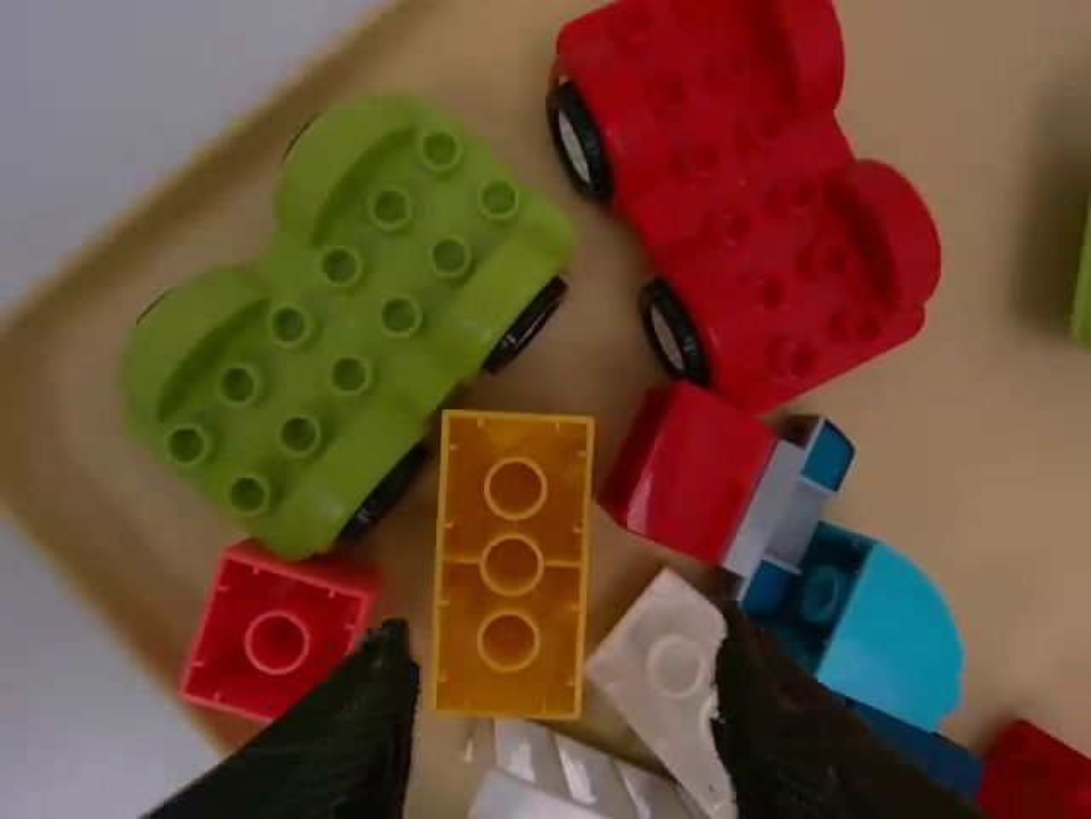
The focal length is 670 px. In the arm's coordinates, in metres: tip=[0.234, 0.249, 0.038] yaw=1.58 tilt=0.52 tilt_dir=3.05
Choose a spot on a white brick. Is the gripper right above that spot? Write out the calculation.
White brick: pixel (669, 666)
Spot straight below the gripper: (550, 591)
Gap right in the image ~ 0.027 m
Gap up in the image ~ -0.017 m
Image right, in the arm's axes = (cos(yaw), sin(yaw)) = (cos(1.58), sin(1.58)) = (-0.009, 1.000)
Image up, in the arm's axes = (-sin(yaw), cos(yaw)) = (-1.000, -0.009)
Move = gap right * image right + gap up * image up = 0.027 * (-0.009, 1.000) + (-0.017) * (-1.000, -0.009) = (0.017, 0.027) m
Goal = tip + move = (0.234, 0.249) + (0.017, 0.027) = (0.251, 0.276) m
Distance to move = sqrt(0.017**2 + 0.027**2) = 0.032 m
Lined up (within 0.02 m)? 0.032 >= 0.02, so no
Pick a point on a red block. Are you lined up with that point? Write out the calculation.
Red block: pixel (692, 470)
Spot straight below the gripper: (550, 591)
Gap right in the image ~ 0.030 m
Gap up in the image ~ 0.026 m
Image right, in the arm's axes = (cos(yaw), sin(yaw)) = (cos(1.58), sin(1.58)) = (-0.009, 1.000)
Image up, in the arm's axes = (-sin(yaw), cos(yaw)) = (-1.000, -0.009)
Move = gap right * image right + gap up * image up = 0.030 * (-0.009, 1.000) + 0.026 * (-1.000, -0.009) = (-0.026, 0.030) m
Goal = tip + move = (0.234, 0.249) + (-0.026, 0.030) = (0.208, 0.279) m
Distance to move = sqrt((-0.026)**2 + 0.030**2) = 0.040 m
Lined up (within 0.02 m)? 0.040 >= 0.02, so no
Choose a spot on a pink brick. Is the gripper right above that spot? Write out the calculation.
Pink brick: pixel (278, 630)
Spot straight below the gripper: (550, 591)
Gap right in the image ~ -0.058 m
Gap up in the image ~ -0.009 m
Image right, in the arm's axes = (cos(yaw), sin(yaw)) = (cos(1.58), sin(1.58)) = (-0.009, 1.000)
Image up, in the arm's axes = (-sin(yaw), cos(yaw)) = (-1.000, -0.009)
Move = gap right * image right + gap up * image up = -0.058 * (-0.009, 1.000) + (-0.009) * (-1.000, -0.009) = (0.010, -0.058) m
Goal = tip + move = (0.234, 0.249) + (0.010, -0.058) = (0.244, 0.191) m
Distance to move = sqrt(0.010**2 + (-0.058)**2) = 0.059 m
Lined up (within 0.02 m)? 0.059 >= 0.02, so no
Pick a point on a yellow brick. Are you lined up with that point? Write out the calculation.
Yellow brick: pixel (513, 563)
Spot straight below the gripper: (550, 591)
Gap right in the image ~ -0.007 m
Gap up in the image ~ 0.006 m
Image right, in the arm's axes = (cos(yaw), sin(yaw)) = (cos(1.58), sin(1.58)) = (-0.009, 1.000)
Image up, in the arm's axes = (-sin(yaw), cos(yaw)) = (-1.000, -0.009)
Move = gap right * image right + gap up * image up = -0.007 * (-0.009, 1.000) + 0.006 * (-1.000, -0.009) = (-0.006, -0.007) m
Goal = tip + move = (0.234, 0.249) + (-0.006, -0.007) = (0.228, 0.242) m
Distance to move = sqrt((-0.006)**2 + (-0.007)**2) = 0.009 m
Lined up (within 0.02 m)? 0.009 < 0.02, so yes
